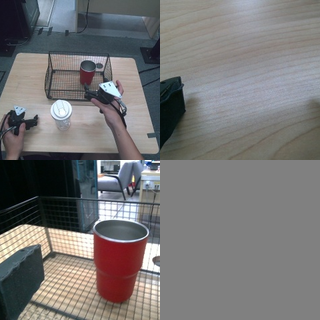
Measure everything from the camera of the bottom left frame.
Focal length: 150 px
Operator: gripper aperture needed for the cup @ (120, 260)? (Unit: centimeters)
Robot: 7.5 cm
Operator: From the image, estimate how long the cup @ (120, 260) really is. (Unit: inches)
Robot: 5.6 in
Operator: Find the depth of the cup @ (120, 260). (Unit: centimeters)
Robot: 20.1 cm
